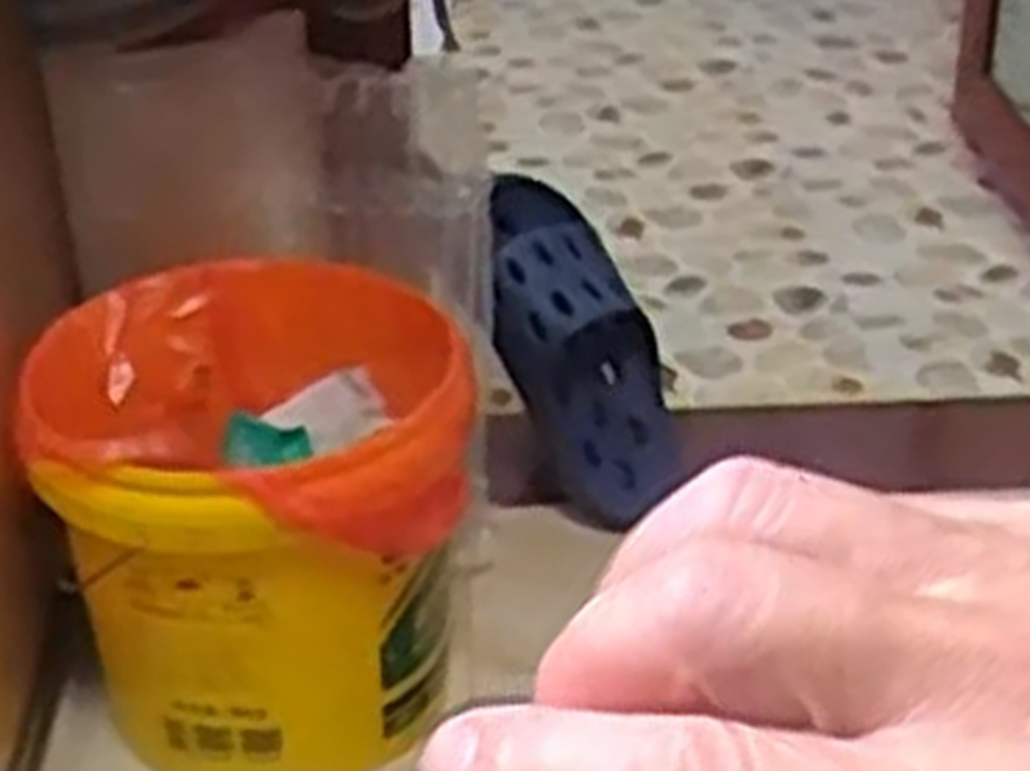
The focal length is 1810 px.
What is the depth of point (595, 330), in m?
1.302
